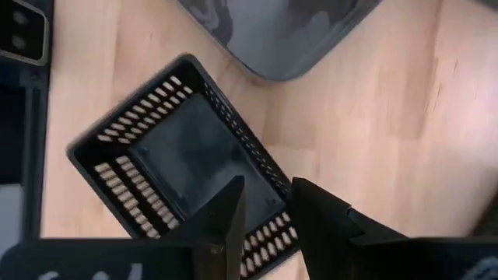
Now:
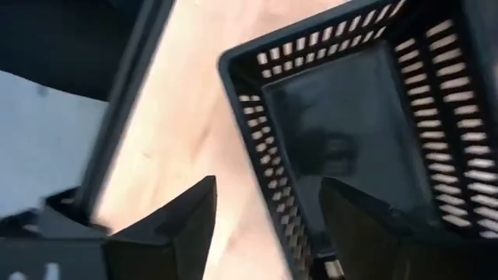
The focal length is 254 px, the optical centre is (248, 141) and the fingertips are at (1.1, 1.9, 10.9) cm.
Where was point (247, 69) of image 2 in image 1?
[99, 145]
